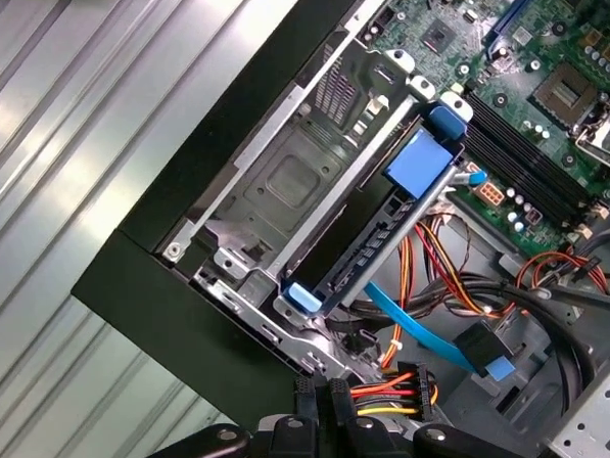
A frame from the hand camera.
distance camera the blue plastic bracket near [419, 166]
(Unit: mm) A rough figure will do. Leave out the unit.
191

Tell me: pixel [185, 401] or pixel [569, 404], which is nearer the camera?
pixel [569, 404]

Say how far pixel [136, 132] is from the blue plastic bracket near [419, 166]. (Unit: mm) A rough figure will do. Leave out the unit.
257

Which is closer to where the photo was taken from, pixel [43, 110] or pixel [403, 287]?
pixel [403, 287]

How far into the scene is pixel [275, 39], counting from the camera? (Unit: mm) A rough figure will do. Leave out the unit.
172

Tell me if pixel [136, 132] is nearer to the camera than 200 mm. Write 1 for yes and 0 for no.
0

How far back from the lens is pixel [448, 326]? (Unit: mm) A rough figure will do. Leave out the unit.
351

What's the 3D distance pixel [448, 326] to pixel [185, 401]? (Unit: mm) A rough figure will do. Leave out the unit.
240

